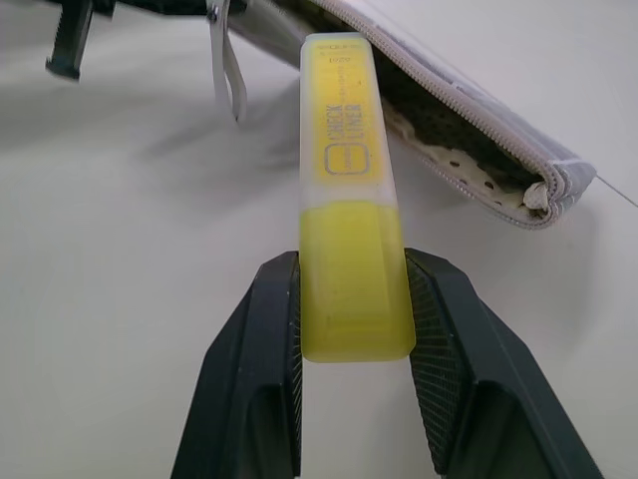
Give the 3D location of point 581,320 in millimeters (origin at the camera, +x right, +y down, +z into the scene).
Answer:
(122, 37, 177)

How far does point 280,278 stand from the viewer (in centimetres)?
7.9

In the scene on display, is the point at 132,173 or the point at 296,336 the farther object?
the point at 132,173

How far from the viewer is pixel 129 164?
0.223 m

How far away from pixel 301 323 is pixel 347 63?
92 mm

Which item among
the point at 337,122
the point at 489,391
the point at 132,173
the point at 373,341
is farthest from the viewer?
the point at 132,173

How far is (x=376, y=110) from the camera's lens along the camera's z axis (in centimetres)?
11.9

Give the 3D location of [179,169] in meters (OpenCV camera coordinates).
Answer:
(-0.076, -0.040, 0.223)

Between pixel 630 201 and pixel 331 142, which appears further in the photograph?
pixel 630 201

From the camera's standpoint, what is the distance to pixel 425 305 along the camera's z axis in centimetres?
7.5

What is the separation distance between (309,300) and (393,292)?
0.70 inches

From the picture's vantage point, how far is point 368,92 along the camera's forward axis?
0.123m

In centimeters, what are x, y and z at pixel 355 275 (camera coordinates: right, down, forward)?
(0.9, 0.8, 8.5)

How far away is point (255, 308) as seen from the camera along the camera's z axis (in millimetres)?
69

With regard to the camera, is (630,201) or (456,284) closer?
(456,284)

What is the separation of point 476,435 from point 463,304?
21 millimetres

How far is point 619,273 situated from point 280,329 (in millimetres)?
210

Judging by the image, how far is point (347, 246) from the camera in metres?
0.089

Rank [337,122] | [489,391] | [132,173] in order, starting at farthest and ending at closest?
[132,173] > [337,122] > [489,391]

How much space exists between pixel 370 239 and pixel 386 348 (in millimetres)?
25

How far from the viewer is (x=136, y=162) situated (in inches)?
8.85

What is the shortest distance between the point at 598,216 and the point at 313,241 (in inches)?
8.46

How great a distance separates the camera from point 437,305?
0.227ft
